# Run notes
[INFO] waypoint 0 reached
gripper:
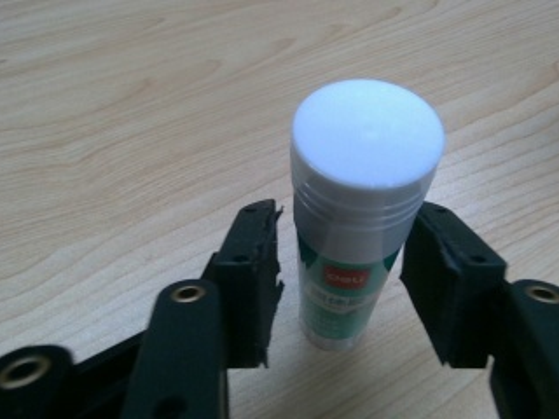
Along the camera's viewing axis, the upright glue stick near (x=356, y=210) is 6 cm out.
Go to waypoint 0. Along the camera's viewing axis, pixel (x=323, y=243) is 7 cm out.
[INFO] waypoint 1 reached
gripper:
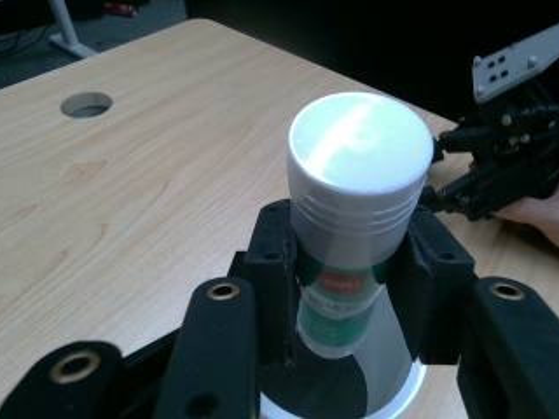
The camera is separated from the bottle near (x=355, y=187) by 7 cm.
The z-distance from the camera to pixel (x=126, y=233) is 30 cm.
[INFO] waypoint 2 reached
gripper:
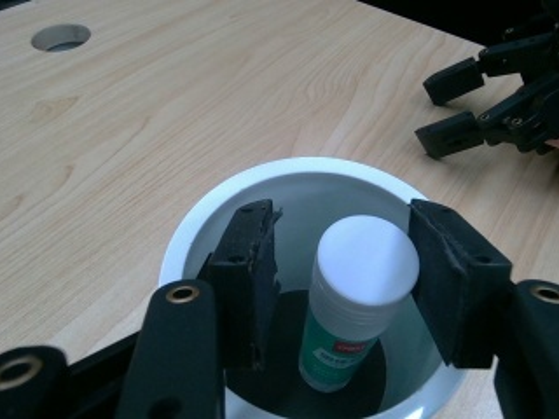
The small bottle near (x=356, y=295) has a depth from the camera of 8 cm.
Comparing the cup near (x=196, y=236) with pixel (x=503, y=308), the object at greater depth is the cup near (x=196, y=236).
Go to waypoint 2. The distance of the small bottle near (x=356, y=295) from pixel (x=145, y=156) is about 22 cm.
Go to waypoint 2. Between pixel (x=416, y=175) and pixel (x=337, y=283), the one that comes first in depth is pixel (x=337, y=283).
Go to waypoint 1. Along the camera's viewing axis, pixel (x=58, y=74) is 45 cm out.
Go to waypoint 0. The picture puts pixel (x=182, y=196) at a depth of 18 cm.
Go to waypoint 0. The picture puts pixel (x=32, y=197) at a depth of 18 cm.
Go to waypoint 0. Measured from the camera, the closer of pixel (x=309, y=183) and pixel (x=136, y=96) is pixel (x=309, y=183).
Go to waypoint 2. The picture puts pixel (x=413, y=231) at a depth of 9 cm.
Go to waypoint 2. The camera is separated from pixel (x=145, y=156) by 26 cm.
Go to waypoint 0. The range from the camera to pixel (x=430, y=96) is 21 cm.
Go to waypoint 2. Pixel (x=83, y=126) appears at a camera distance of 28 cm.
